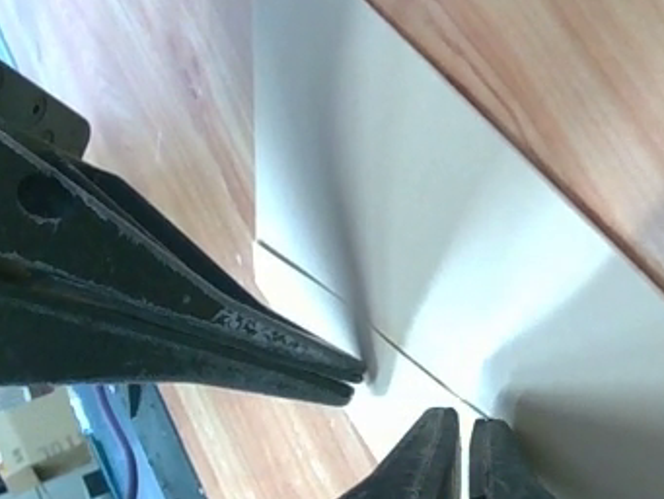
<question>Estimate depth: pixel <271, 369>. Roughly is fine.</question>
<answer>18 cm</answer>
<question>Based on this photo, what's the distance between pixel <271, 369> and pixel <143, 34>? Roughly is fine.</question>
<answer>16 cm</answer>
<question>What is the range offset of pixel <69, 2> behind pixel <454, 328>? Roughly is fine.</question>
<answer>23 cm</answer>
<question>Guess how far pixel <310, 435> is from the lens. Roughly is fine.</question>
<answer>26 cm</answer>
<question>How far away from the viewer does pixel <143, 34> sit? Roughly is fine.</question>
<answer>30 cm</answer>
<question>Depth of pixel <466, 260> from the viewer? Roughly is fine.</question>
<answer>14 cm</answer>
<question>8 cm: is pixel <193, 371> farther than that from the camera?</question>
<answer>Yes</answer>
